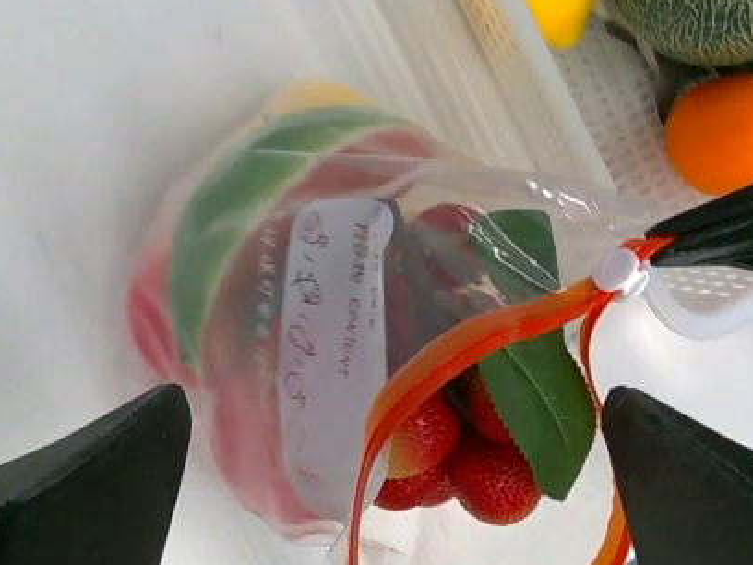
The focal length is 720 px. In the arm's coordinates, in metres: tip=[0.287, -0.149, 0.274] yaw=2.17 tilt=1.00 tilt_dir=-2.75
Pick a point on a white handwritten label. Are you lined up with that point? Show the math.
White handwritten label: pixel (331, 359)
Where the gripper would land, going straight down: (314, 397)
Offset right in the picture ≈ 0.004 m
Offset up in the picture ≈ 0.013 m
Picture right, in the arm's axes = (cos(yaw), sin(yaw)) = (cos(2.17), sin(2.17)) = (-0.564, 0.826)
Picture up, in the arm's axes = (-sin(yaw), cos(yaw)) = (-0.826, -0.564)
Move = offset right × picture right + offset up × picture up = 0.004 × (-0.564, 0.826) + 0.013 × (-0.826, -0.564) = (-0.013, -0.004) m
Goal = tip + move = (0.287, -0.149) + (-0.013, -0.004) = (0.274, -0.153) m
Distance to move = √((-0.013)² + (-0.004)²) = 0.014 m
Lined up (within 0.02 m)? 0.014 < 0.02, so yes
